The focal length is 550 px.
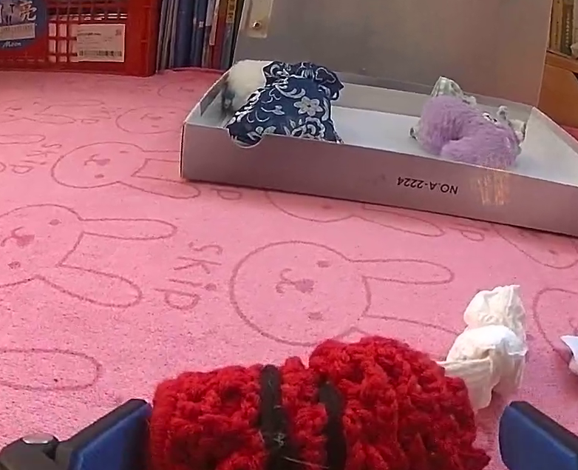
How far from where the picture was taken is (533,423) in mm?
113

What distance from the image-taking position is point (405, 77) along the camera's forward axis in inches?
21.38

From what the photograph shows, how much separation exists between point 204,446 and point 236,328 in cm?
9.9

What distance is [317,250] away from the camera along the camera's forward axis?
274mm

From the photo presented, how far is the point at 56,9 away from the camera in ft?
1.820

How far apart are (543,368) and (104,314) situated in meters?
0.182

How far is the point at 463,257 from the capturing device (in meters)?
0.286

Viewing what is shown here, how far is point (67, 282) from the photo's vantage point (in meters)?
0.229

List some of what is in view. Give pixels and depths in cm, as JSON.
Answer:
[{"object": "box", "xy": [404, 183], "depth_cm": 32.1}]

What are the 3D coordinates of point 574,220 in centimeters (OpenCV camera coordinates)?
(18.3, -1.2, 32.3)

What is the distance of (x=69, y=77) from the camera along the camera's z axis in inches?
21.93

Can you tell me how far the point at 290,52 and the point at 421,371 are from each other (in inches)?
18.37

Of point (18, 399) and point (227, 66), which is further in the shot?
point (227, 66)

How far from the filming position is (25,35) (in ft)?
1.873

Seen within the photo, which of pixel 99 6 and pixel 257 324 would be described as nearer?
pixel 257 324

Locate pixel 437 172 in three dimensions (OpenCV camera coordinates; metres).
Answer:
(0.087, -0.038, 0.316)

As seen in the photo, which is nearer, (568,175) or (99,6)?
(568,175)
